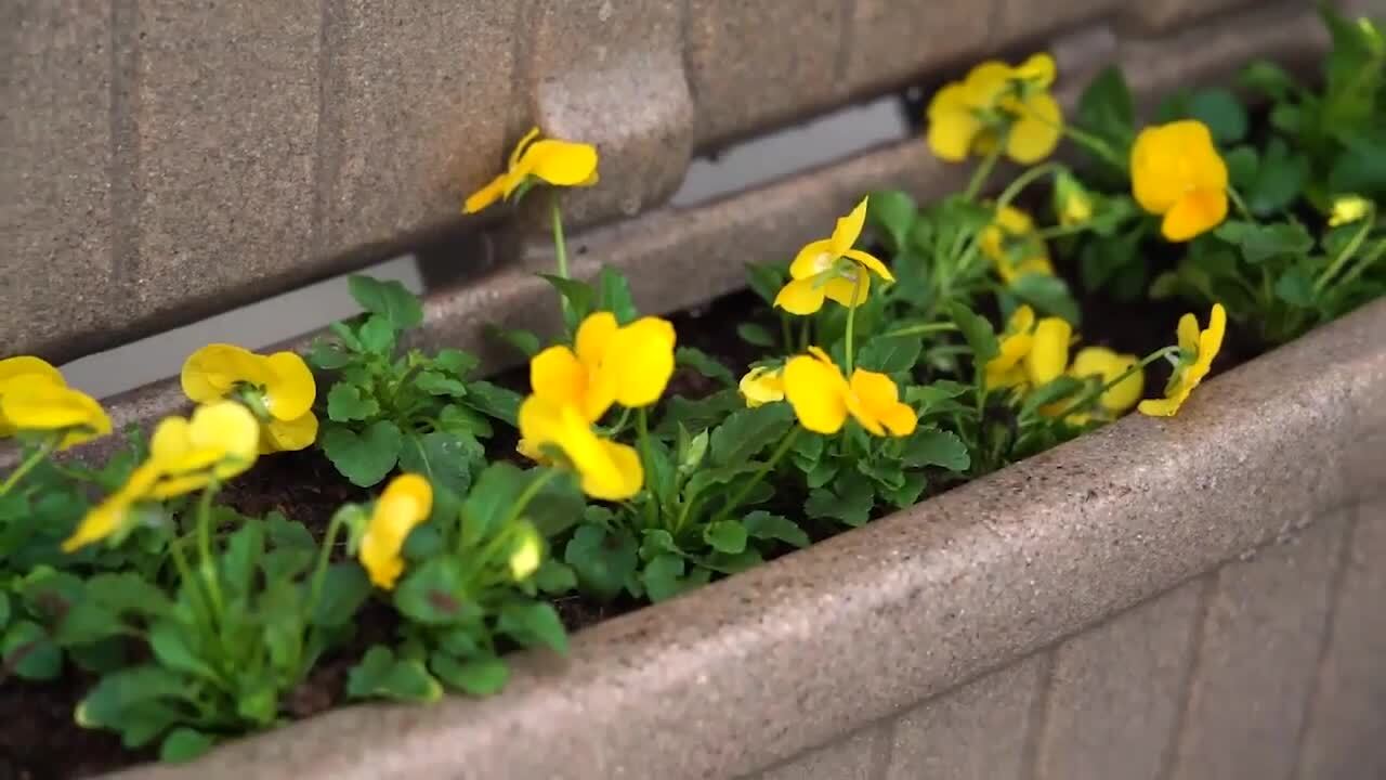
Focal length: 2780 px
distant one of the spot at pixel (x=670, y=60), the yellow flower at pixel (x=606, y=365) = spot at pixel (x=670, y=60)
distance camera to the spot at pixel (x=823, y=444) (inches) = 31.9
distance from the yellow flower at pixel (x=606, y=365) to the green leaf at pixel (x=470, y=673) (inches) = 3.6
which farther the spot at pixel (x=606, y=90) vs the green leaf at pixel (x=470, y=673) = spot at pixel (x=606, y=90)
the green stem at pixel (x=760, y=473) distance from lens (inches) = 30.9
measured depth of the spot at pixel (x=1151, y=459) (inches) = 31.8
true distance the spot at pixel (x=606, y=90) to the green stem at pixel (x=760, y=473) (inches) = 6.6
